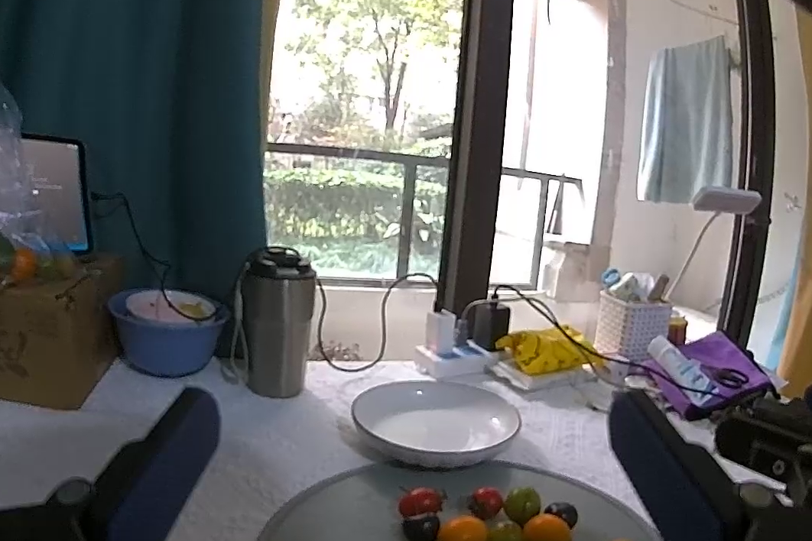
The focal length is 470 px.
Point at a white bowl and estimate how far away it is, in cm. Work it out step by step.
Position in the image: (432, 425)
Edges: (355, 424), (520, 424)
Span in the image = 520 - 355 = 165 px
Real span ≈ 17.2 cm
Distance from the camera = focal length · real span / span in the image = 470 · 17.2 / 165 = 49.0 cm
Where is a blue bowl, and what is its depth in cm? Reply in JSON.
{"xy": [160, 349], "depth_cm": 49.4}
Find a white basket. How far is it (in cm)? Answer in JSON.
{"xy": [627, 328], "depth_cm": 65.6}
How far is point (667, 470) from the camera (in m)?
0.08
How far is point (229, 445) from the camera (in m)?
0.41
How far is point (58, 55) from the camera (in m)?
0.47
